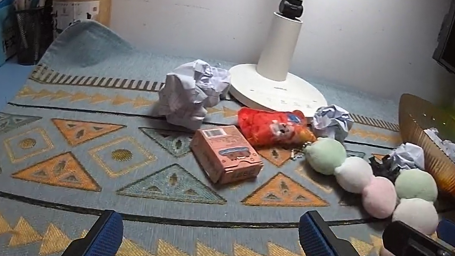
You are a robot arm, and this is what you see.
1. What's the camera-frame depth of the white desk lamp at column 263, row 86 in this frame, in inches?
approximately 13.8 inches
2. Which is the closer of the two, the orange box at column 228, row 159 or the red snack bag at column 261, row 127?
the orange box
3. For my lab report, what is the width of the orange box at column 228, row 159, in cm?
approximately 4.7 centimeters
